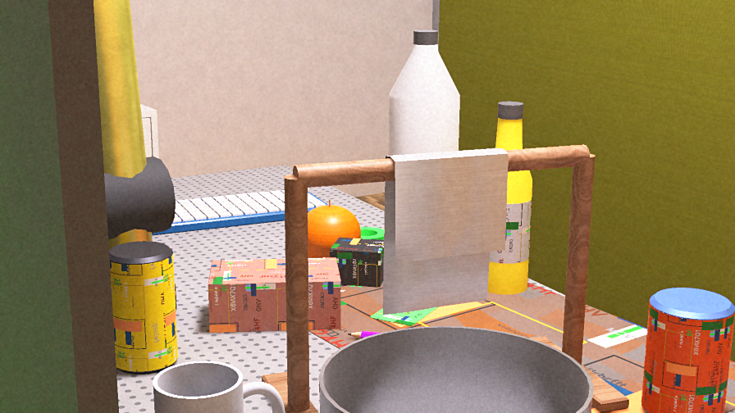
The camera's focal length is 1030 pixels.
[request] What is the depth value of the point at column 378, row 233 (inches)? Just the number.
[reply] 57.1
[request] Along the viewing direction, how far away is the can @ column 143, row 306 (inches)? Just the number.
[reply] 39.8
[request] If you measured straight from the can @ column 143, row 306 to the box @ column 263, row 295 with a ruler, what would you get (inches)? Just the number.
[reply] 6.3
[request] Can you measure the point at column 378, row 233 to the point at column 444, row 313 (inches)? Just the number.
[reply] 10.8
[request] Looking at this photo, would you say the box @ column 263, row 295 is nearer to the camera than the point at column 526, row 353? (Y/N)
[reply] N
